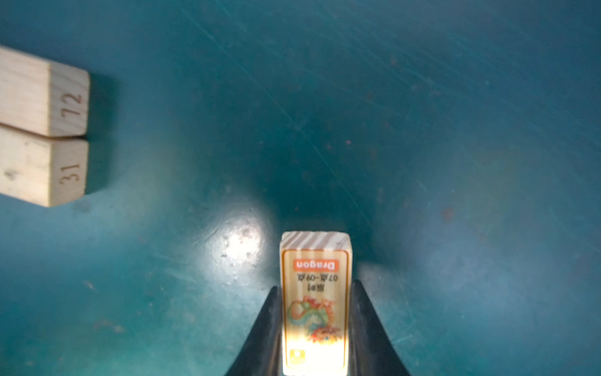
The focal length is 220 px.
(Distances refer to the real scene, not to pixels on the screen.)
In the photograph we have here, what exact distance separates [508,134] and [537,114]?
0.01 metres

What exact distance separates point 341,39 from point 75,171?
121 mm

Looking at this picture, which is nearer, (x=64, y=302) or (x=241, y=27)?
(x=241, y=27)

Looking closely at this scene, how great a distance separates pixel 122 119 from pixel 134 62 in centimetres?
2.3

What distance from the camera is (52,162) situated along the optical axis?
8.4 centimetres

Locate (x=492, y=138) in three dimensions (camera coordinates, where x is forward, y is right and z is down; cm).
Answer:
(8.6, 7.9, -1.9)

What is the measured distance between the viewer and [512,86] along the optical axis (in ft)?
0.27

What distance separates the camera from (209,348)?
12.0cm

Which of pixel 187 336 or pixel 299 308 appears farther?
pixel 187 336

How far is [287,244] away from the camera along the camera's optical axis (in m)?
0.09

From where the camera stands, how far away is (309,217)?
9.9 cm

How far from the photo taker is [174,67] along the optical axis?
3.37 inches

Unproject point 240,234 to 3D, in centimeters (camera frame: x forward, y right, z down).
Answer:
(10.3, -2.8, 2.0)

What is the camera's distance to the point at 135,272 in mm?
111

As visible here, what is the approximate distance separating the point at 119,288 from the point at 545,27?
213mm

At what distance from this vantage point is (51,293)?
0.382 ft

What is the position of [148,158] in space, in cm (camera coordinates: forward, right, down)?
(9.6, -6.7, -1.2)

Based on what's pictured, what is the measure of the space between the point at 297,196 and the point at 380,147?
0.04 meters

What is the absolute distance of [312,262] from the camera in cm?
8.7

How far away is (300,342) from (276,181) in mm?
64

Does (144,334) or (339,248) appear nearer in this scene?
(339,248)
